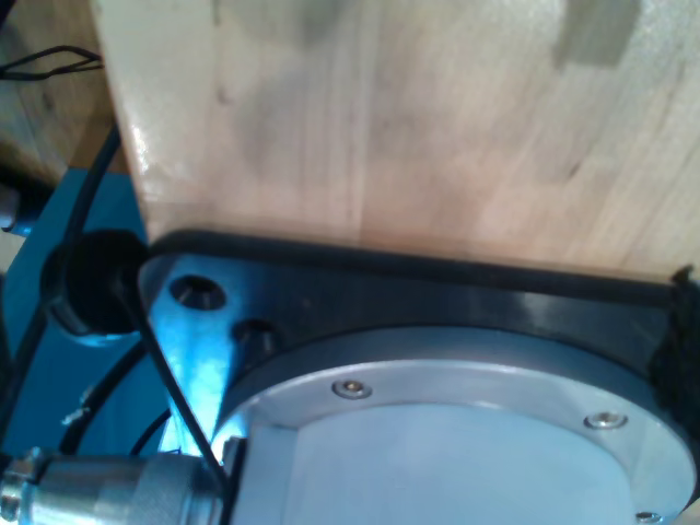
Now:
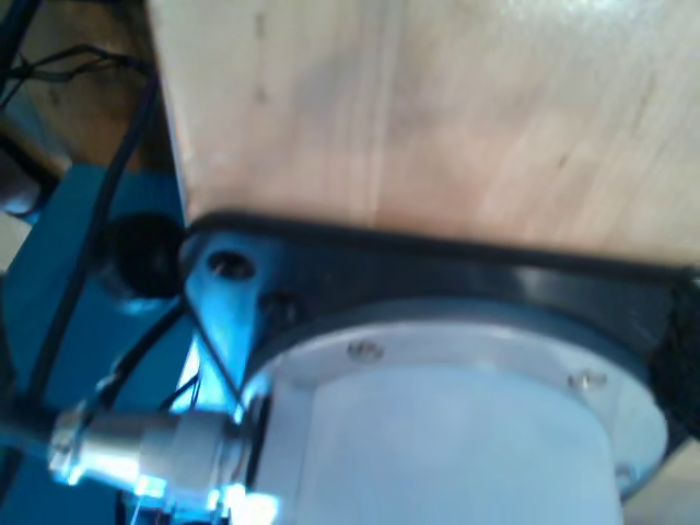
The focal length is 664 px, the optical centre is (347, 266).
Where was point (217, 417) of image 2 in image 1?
[186, 466]
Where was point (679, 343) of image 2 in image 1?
on the gripper
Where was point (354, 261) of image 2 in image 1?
[338, 286]
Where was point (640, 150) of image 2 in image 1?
[665, 154]
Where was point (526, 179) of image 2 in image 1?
[532, 190]
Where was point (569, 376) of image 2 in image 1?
[585, 418]
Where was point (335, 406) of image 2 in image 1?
[317, 452]
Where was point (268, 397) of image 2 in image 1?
[243, 443]
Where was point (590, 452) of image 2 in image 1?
[610, 502]
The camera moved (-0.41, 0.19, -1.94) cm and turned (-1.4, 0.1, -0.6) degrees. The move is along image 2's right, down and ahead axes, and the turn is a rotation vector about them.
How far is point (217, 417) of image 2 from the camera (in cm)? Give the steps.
Same point in image 1: (186, 466)
Lens distortion: small
Corrected for the turn = (186, 466) rotated by (1.4, -0.1, 0.6) degrees = (184, 447)
Disparity in x = 184 - 217 = -33 px
Pixels from centre = 184 - 347 = -163 px
Depth = (focal length * move right - pixels from centre * move ahead) / disparity = (664 * (-0.41) - (-163) * (-1.94)) / (-33) = (-272.24 - 316.22) / (-33) = -588.46 / (-33) = 17.8 cm
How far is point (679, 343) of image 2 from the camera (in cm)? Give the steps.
Same point in image 1: it moves with the camera, so can't triangulate
Depth by eye: about 12.7 cm
